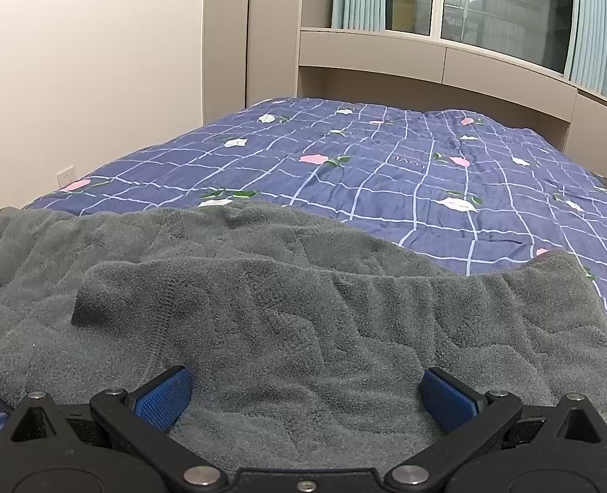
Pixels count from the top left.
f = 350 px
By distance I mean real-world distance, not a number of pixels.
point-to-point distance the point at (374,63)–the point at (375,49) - 2.9 inches.
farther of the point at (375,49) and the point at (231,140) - The point at (375,49).
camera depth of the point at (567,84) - 46.8 inches.
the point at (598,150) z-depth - 49.1 inches.
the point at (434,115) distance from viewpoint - 41.8 inches.
